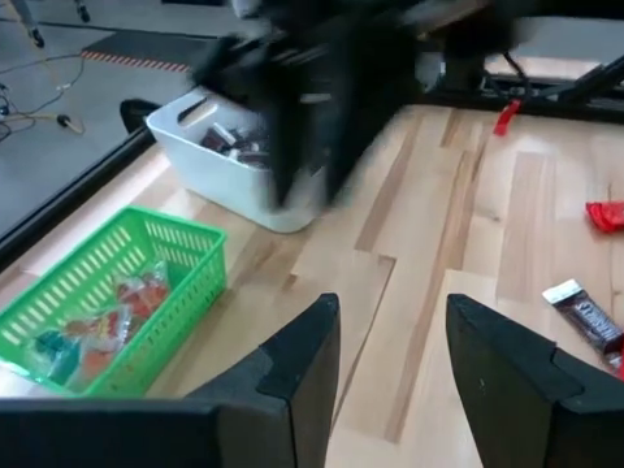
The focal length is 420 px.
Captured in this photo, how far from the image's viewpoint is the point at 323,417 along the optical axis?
0.082 m

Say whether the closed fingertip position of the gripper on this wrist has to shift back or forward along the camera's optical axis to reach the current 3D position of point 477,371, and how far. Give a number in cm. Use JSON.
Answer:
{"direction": "back", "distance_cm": 2.6}

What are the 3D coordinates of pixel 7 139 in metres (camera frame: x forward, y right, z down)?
(2.551, -1.710, -0.531)

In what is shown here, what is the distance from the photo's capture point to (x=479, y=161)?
1.497ft

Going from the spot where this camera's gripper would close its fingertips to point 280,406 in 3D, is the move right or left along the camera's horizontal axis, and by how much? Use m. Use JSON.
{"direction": "left", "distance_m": 0.026}

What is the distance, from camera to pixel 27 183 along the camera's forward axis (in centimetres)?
219.2

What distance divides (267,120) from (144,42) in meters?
3.766

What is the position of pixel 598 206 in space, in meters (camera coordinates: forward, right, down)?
(0.366, 0.268, -0.026)

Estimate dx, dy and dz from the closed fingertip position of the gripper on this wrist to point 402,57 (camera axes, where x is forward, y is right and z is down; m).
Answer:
(0.079, 0.019, -0.100)

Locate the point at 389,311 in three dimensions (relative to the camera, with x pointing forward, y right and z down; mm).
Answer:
(334, 63, 62)

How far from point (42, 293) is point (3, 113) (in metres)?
3.031

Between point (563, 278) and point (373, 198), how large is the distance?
19.5 centimetres

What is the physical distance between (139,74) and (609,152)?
3137 mm

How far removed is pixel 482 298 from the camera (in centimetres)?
32.9

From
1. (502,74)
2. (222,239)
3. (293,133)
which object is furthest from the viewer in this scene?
(502,74)

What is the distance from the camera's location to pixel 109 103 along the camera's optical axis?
2.734 m

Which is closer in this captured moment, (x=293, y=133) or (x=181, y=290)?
(x=293, y=133)

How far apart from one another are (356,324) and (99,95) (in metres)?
3.032

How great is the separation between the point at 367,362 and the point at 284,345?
0.804ft

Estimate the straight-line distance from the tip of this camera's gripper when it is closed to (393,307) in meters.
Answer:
0.236

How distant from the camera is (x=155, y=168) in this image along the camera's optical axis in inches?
20.93

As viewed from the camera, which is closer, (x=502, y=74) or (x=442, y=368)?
(x=442, y=368)

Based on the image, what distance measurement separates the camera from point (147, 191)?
498 millimetres

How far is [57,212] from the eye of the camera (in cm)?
47.4

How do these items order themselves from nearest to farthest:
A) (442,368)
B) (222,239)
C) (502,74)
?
(442,368), (222,239), (502,74)

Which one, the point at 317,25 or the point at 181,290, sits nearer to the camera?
the point at 317,25

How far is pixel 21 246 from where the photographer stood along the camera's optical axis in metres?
0.448
